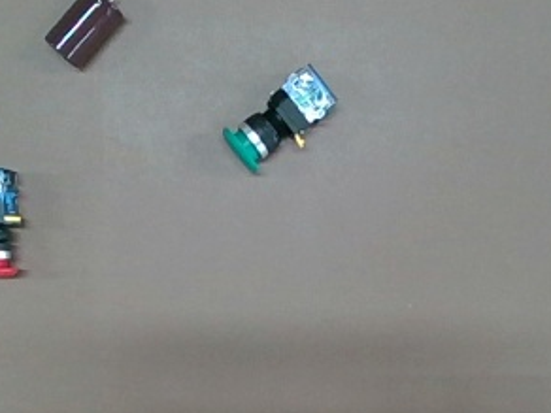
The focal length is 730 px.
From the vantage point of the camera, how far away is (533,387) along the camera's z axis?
55.3 cm

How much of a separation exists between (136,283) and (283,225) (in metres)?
0.119

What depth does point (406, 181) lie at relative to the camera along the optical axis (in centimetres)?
54.8

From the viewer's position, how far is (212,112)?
54.6 cm

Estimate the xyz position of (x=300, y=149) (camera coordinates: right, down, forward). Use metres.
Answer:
(0.018, -0.040, 0.547)

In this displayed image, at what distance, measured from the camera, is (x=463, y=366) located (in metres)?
0.552

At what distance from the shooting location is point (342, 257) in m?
0.549

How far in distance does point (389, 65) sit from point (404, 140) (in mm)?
55

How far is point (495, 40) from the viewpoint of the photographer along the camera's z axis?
54.7 centimetres

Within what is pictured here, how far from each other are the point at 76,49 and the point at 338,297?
26.0cm

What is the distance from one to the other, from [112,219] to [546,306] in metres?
0.333

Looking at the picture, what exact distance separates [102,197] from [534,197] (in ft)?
1.052

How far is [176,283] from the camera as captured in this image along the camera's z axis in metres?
0.548

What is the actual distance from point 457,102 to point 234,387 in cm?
26.9

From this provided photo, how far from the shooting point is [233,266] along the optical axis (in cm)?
54.8

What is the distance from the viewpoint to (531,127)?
21.59 inches

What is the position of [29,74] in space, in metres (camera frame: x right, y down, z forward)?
(-0.181, -0.096, 0.543)

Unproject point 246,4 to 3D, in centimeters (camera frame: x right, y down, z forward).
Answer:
(-2.2, -14.4, 54.4)
